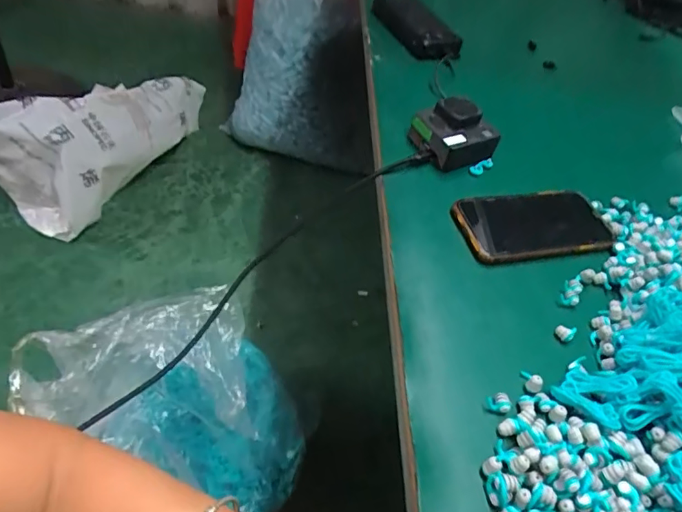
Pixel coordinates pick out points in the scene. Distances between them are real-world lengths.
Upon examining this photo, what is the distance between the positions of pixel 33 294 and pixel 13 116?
417 millimetres

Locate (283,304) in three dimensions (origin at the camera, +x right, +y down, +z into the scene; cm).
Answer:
(-14.8, 12.6, 130.2)

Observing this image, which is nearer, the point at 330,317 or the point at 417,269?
the point at 417,269

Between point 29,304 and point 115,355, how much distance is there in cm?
66.0

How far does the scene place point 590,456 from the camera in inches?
13.44

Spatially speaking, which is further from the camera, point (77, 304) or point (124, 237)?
point (124, 237)

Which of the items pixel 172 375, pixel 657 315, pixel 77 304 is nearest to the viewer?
pixel 657 315

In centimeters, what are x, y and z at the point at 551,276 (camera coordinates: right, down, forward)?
(19.6, 1.9, 46.9)

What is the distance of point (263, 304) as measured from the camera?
1.293 m

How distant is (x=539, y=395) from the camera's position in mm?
381

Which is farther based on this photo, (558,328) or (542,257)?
(542,257)

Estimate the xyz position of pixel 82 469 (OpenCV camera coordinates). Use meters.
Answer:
(-0.142, 0.117, 0.276)

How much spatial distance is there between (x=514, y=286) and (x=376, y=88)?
0.348 m

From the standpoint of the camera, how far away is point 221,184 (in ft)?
5.527

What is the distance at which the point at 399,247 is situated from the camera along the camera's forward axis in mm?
474

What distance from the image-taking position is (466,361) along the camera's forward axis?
40.1cm

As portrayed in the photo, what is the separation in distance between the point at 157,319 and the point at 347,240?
0.716 meters

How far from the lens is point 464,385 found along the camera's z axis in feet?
1.269

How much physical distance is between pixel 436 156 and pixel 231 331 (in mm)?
411

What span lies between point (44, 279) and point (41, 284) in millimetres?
14

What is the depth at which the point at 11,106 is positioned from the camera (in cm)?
114.8

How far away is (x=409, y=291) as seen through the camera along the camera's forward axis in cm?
44.6

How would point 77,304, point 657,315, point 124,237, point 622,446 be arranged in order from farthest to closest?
point 124,237 → point 77,304 → point 657,315 → point 622,446
